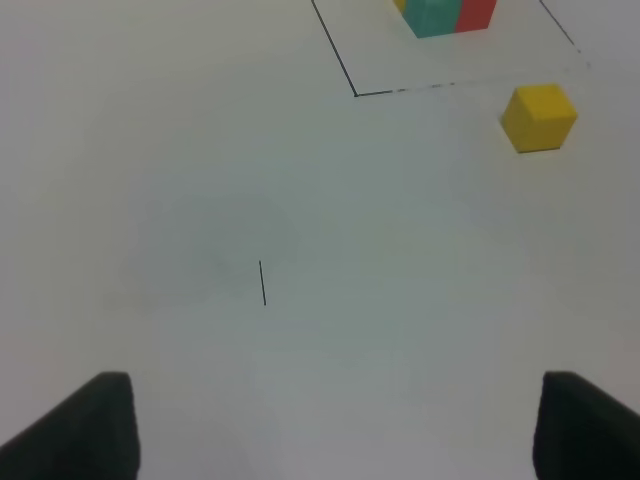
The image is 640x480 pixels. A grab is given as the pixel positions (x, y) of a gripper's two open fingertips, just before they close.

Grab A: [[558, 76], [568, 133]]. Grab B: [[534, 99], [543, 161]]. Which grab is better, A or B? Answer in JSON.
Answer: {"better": "B", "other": "finger_hits_object"}

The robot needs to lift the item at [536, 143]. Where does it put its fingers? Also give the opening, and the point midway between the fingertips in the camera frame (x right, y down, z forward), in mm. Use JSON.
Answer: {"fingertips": [[496, 136], [578, 143]], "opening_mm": 68, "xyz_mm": [177, -86, 508]}

